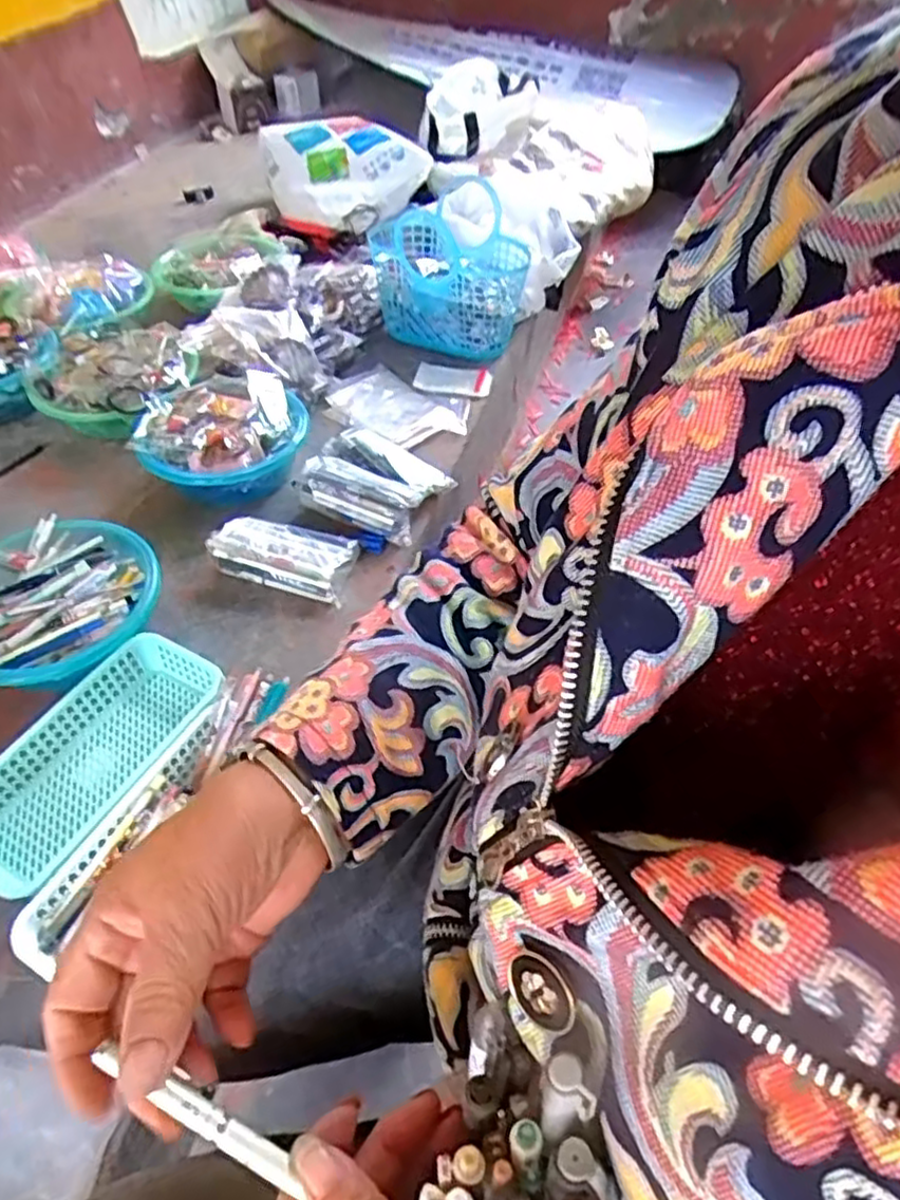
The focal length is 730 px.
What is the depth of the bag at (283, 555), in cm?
90.2
